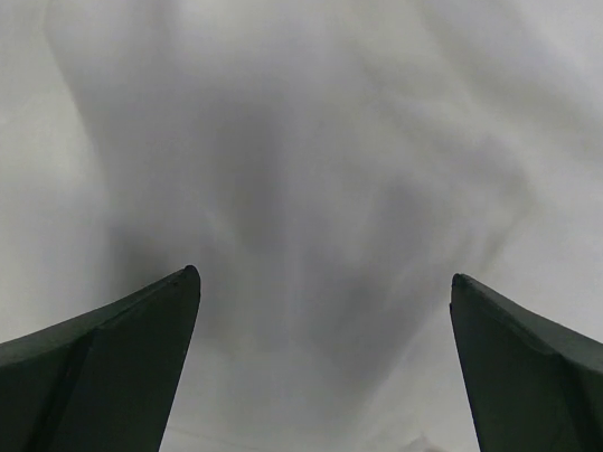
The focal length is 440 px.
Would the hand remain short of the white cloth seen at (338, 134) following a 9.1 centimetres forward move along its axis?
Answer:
no
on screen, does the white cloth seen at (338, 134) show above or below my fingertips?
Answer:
above
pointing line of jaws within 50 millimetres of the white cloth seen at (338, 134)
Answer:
yes
